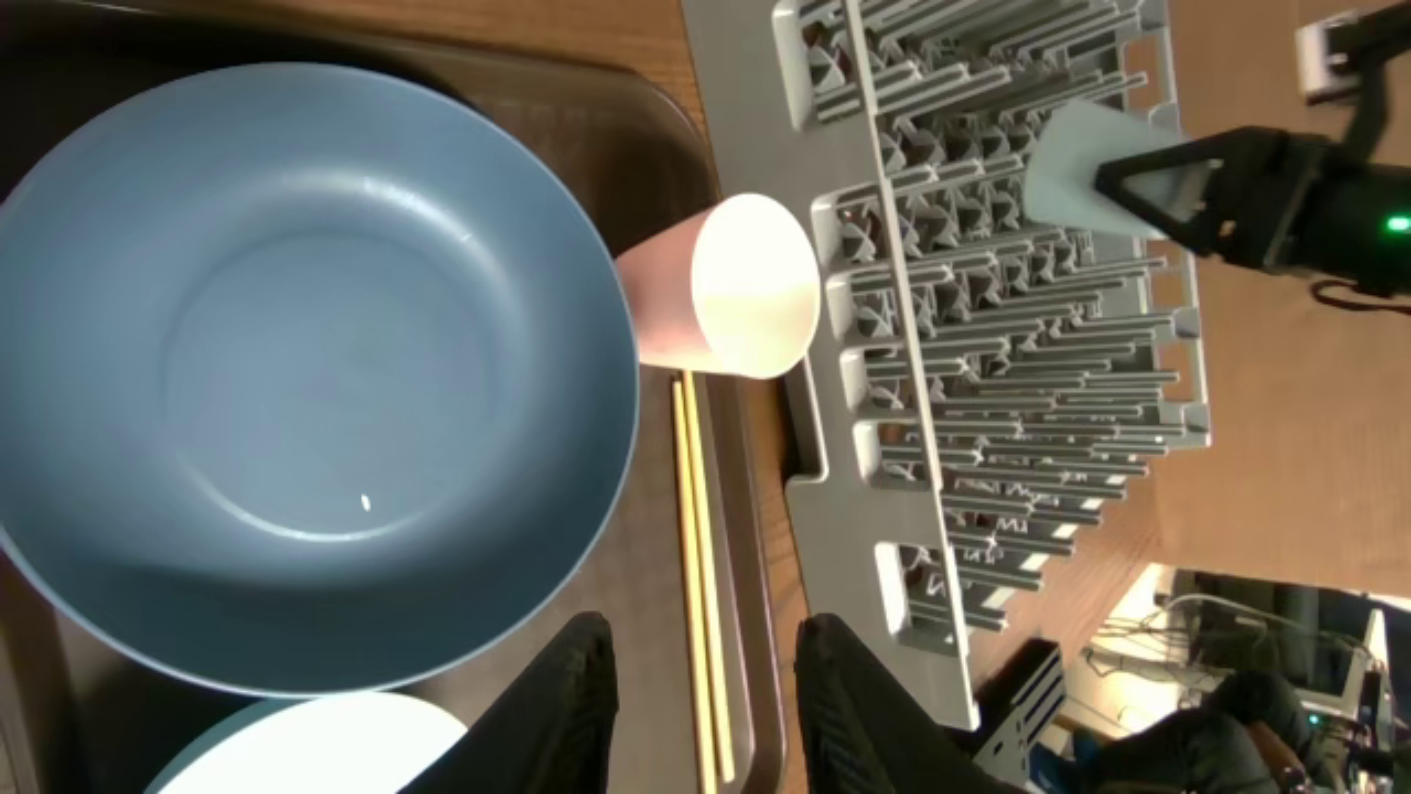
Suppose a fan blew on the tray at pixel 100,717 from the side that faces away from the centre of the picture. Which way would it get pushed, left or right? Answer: right
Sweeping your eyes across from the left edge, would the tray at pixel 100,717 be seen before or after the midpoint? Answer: before
